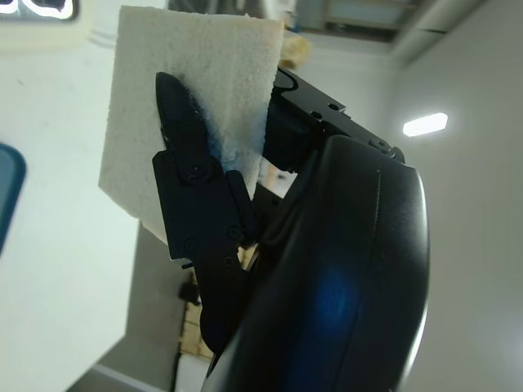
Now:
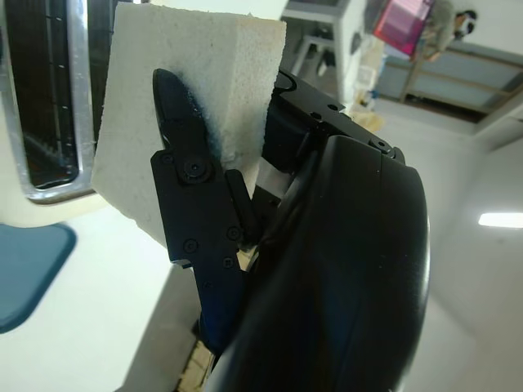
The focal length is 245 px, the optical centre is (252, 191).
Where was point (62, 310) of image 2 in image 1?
[35, 255]
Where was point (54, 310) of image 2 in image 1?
[25, 255]
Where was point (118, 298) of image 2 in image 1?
[93, 241]
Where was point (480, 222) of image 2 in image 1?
[404, 132]
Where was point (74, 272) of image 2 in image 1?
[34, 210]
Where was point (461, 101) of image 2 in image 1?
[374, 22]
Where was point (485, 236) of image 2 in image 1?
[411, 142]
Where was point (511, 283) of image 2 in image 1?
[436, 175]
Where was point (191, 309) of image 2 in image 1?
[171, 277]
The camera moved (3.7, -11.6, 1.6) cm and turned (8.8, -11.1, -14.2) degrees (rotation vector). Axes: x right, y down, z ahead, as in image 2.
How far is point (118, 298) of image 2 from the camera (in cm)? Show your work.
Match in image 1: (93, 241)
Lens distortion: small
Without the rotation = (93, 241) rotated by (-8.8, 11.1, 14.2) degrees = (139, 241)
Parallax in y = 241 − 298 = -57 px
Pixels from centre = 241 − 191 = 50 px
Depth = (focal length × move down − pixels from centre × move ahead) / parallax = (245 × (-11.6) − 50 × 1.6) / (-57) = (-2842 − 80) / (-57) = -2922 / (-57) = 51.3 cm
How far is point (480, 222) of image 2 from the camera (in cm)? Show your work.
Match in image 1: (404, 132)
Lens distortion: small
Without the rotation = (404, 132) rotated by (-8.8, 11.1, 14.2) degrees = (484, 215)
Parallax in y = 215 − 222 = -7 px, too small to triangulate
Estimated depth ≈ 363.0 cm
